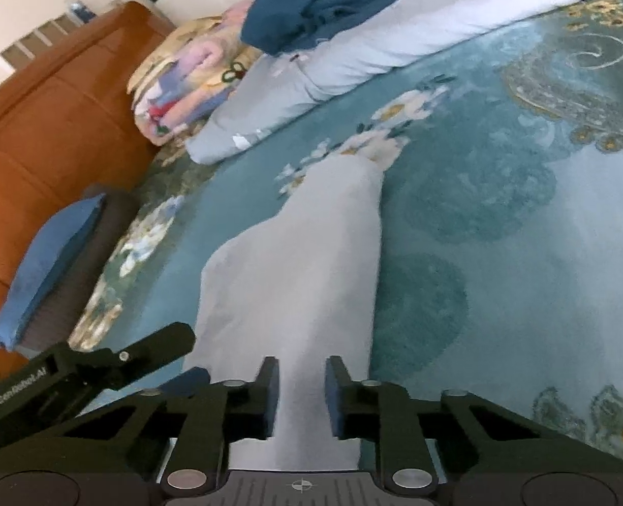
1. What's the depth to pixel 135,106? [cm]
Maybe 108.4 cm.
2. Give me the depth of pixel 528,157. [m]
0.230 m from the camera.
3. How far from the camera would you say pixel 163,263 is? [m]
Somewhere near 0.538 m.
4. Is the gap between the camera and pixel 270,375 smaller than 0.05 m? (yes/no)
No
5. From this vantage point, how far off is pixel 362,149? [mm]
Looks like 386 mm.
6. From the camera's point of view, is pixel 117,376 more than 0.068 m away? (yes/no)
Yes
